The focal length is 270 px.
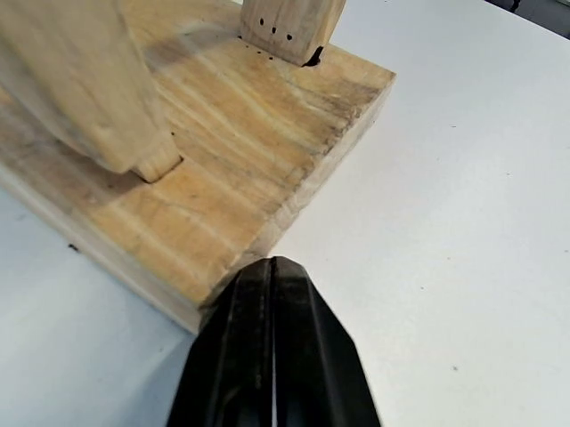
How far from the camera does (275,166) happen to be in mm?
100

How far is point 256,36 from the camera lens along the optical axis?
0.436 feet

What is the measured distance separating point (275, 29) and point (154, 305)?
0.439 ft

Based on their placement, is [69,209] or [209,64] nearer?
[69,209]

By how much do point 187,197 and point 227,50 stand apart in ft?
0.295

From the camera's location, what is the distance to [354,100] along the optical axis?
0.408ft

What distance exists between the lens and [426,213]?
12.8 cm

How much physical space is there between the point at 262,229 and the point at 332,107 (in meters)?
0.071

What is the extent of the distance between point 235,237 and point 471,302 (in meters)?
0.098

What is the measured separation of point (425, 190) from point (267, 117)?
0.085 m

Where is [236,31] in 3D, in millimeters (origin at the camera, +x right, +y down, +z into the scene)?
(-22, -107, 141)

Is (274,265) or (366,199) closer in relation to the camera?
(274,265)

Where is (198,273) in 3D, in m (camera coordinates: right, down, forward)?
(-0.023, 0.010, 0.077)

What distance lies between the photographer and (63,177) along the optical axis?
0.087 meters

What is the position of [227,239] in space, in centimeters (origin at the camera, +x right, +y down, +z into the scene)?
(-1.6, 0.1, 8.3)

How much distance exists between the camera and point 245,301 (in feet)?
0.235

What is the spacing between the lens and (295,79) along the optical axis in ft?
0.416

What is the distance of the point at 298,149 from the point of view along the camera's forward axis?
10.6 centimetres

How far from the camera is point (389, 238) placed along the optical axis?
119 millimetres

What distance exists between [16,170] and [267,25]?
0.120m

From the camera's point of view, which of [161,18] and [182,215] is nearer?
[182,215]
